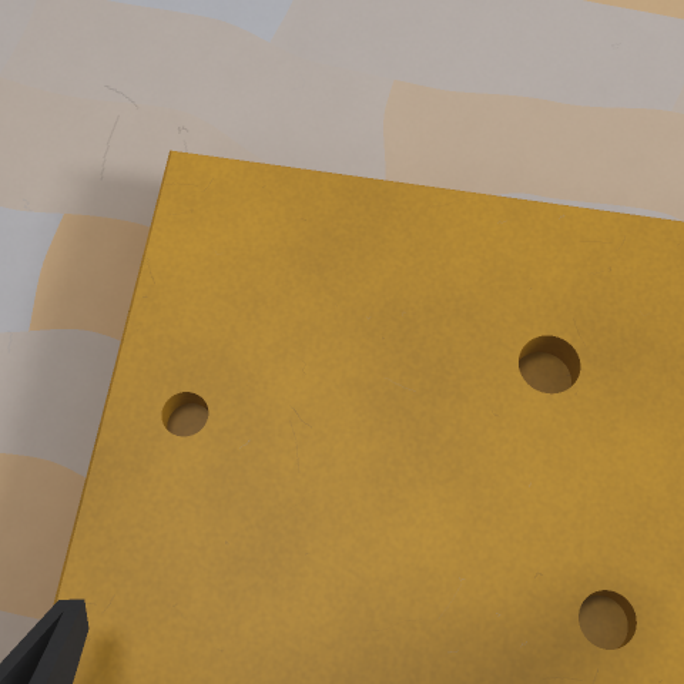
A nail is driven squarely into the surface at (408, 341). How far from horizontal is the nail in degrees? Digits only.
90
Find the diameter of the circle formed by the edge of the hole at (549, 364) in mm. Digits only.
9
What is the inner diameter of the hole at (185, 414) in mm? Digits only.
7
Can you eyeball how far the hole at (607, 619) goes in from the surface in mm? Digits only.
5
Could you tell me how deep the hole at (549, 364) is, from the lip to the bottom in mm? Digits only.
7
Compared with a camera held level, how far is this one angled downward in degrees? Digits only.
68
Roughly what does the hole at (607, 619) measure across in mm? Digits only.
8
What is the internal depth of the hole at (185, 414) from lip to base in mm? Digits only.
5
